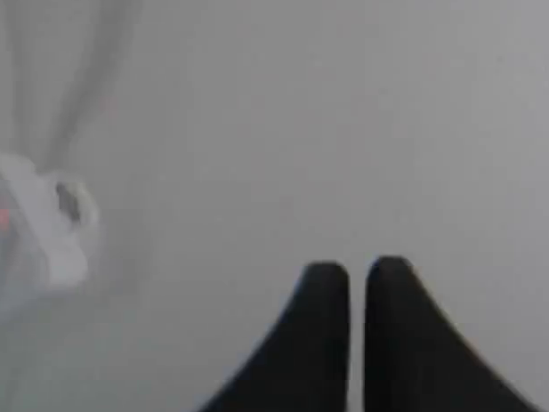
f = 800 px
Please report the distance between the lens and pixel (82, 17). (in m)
0.303
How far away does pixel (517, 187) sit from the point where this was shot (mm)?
278
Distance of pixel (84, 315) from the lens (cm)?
29.4
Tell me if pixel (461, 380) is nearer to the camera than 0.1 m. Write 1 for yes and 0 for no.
1
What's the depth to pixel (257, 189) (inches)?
11.4
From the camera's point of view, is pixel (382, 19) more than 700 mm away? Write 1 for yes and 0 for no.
0
